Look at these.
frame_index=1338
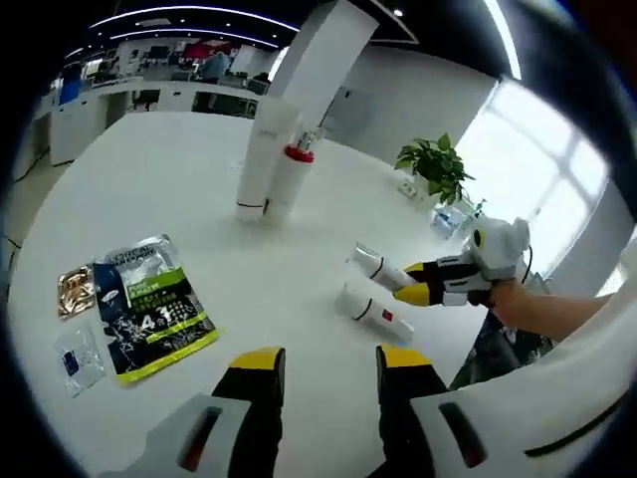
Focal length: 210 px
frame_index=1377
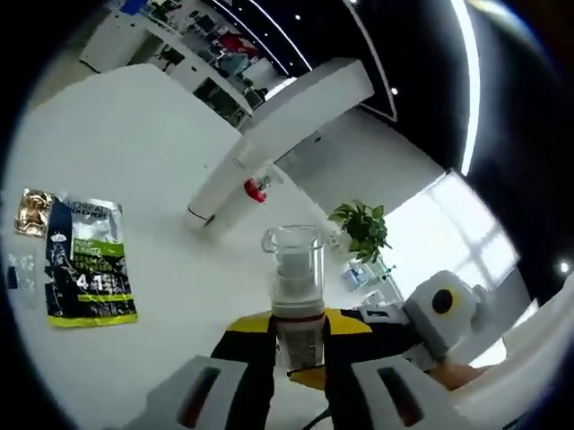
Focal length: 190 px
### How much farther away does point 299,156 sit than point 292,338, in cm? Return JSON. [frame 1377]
{"result_cm": 343.1}

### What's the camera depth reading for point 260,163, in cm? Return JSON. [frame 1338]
{"result_cm": 24.6}

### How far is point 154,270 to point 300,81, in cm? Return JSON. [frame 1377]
{"result_cm": 330.7}

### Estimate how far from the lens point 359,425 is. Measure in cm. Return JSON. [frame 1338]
{"result_cm": 16.2}

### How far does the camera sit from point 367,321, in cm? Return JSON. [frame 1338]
{"result_cm": 27.8}

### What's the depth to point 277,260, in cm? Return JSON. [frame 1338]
{"result_cm": 28.2}

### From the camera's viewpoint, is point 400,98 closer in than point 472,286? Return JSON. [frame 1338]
{"result": false}

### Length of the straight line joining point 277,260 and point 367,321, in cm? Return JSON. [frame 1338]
{"result_cm": 15.1}

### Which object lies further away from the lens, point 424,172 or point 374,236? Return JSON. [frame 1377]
{"result": "point 424,172"}

